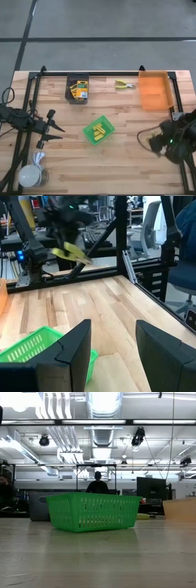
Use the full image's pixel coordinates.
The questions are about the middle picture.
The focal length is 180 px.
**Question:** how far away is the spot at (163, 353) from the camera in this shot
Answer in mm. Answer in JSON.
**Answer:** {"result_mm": 70}

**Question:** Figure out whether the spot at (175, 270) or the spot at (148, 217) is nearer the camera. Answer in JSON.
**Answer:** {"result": "spot at (175, 270)"}

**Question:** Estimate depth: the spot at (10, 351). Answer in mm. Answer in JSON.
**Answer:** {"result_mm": 332}

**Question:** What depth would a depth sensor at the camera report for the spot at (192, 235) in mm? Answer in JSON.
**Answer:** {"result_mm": 1580}

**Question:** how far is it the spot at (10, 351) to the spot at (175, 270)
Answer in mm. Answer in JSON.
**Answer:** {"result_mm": 1547}

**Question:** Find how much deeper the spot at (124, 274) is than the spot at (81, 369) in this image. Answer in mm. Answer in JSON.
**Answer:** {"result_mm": 698}

